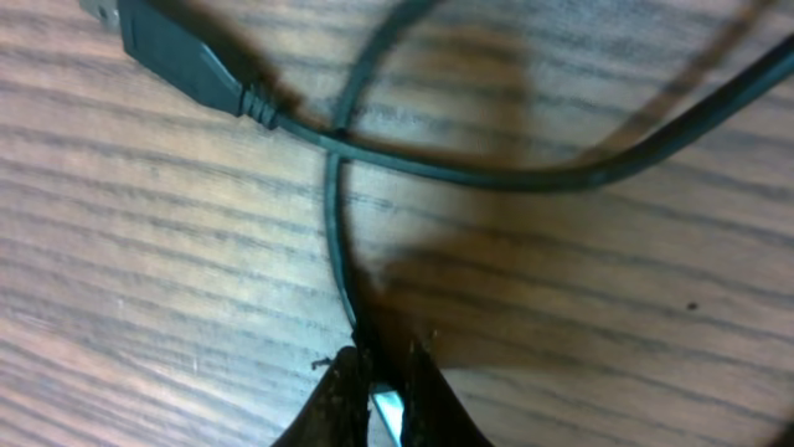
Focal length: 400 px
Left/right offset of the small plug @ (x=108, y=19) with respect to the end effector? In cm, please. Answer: With respect to the gripper tips, the lateral displacement of the small plug @ (x=108, y=19) is 6.4 cm left.
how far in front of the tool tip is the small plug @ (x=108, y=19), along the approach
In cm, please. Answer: The gripper's remaining advance to be level with the small plug @ (x=108, y=19) is 2.8 cm.
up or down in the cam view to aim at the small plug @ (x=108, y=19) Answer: In the camera picture, the vertical way to aim at the small plug @ (x=108, y=19) is up.
